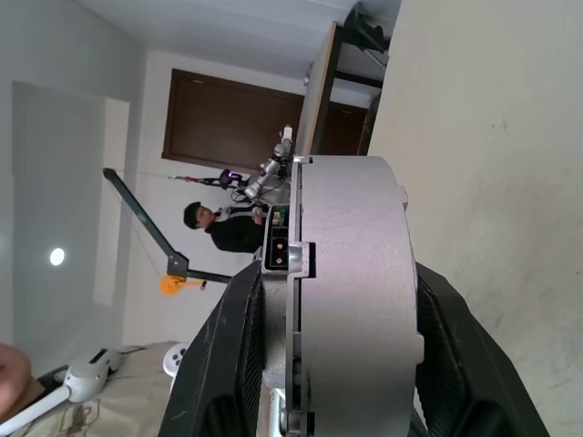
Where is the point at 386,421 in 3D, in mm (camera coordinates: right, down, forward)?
(21, 42, 74)

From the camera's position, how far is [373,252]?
0.245ft

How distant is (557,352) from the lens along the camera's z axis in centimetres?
19.6

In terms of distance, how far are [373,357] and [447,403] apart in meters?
0.015

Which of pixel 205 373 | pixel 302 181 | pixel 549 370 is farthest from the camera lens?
pixel 549 370

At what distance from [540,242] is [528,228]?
0.015 m

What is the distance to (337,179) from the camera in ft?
0.287

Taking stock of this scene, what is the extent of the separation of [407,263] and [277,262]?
0.030 meters

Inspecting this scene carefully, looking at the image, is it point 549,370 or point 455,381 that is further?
point 549,370

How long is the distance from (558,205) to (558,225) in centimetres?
1.2

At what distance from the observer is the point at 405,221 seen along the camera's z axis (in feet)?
0.260

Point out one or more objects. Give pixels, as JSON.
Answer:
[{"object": "person", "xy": [223, 228]}]

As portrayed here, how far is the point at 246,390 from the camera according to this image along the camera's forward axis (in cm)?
6.4

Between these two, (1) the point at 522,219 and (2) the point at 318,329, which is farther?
(1) the point at 522,219

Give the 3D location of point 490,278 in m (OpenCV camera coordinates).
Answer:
(0.146, 0.044, 0.256)

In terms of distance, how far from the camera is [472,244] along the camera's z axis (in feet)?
0.936

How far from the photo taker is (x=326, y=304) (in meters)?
0.071

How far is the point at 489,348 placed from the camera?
6.6 cm
